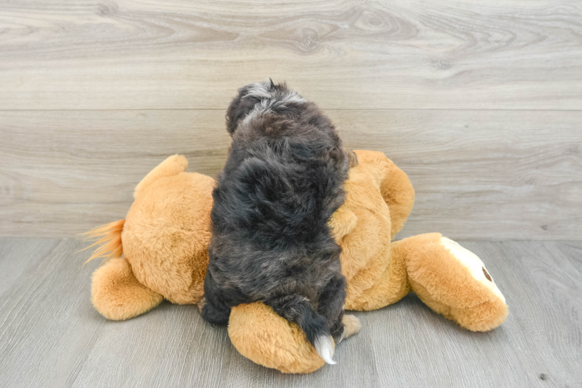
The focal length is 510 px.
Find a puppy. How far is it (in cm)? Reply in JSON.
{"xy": [280, 215], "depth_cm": 51.9}
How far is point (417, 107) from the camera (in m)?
0.73
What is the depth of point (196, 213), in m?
0.63
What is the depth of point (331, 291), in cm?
54.2
